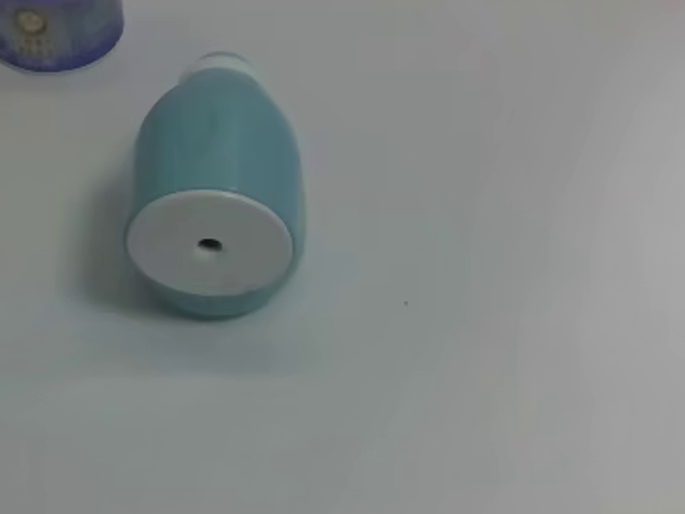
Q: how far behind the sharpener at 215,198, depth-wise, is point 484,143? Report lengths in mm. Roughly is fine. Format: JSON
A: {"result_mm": 137}
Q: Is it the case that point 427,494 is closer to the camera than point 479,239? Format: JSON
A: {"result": true}
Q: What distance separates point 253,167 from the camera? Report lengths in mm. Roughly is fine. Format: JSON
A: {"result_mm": 397}
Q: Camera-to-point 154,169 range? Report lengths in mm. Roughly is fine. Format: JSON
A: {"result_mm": 395}
